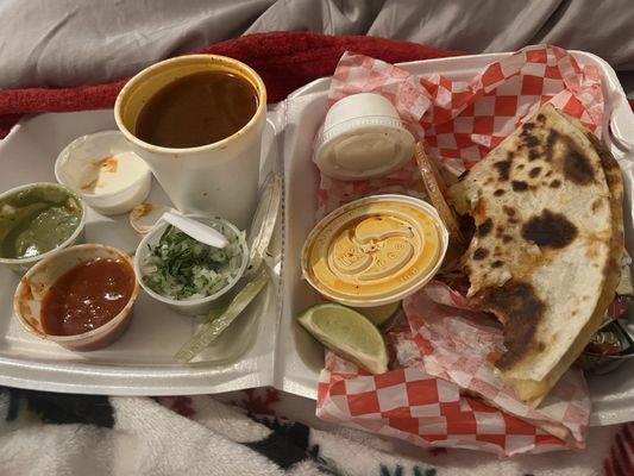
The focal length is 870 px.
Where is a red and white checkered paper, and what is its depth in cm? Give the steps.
Location: (438, 313)
Edges: (445, 445), (474, 77)
Size in the image = sqrt((474 - 445)^2 + (445 - 77)^2) = 369 px
True size ≈ 20.4 cm
Depth = focal length * true size / size in the image = 870 * 20.4 / 369 = 48.1 cm
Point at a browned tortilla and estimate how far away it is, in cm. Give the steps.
Location: (543, 244)
Edges: (535, 404), (550, 106)
Size in the image = sqrt((550 - 535)^2 + (404 - 106)^2) = 298 px
True size ≈ 15.9 cm
Depth = focal length * true size / size in the image = 870 * 15.9 / 298 = 46.4 cm
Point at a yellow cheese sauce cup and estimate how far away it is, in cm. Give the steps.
Location: (375, 250)
Edges: (302, 271), (446, 230)
Size in the image = sqrt((446 - 302)^2 + (271 - 230)^2) = 150 px
True size ≈ 8.5 cm
Depth = focal length * true size / size in the image = 870 * 8.5 / 150 = 49.3 cm
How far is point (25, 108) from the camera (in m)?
0.585
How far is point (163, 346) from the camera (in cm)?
49.8
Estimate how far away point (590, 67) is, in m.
0.533
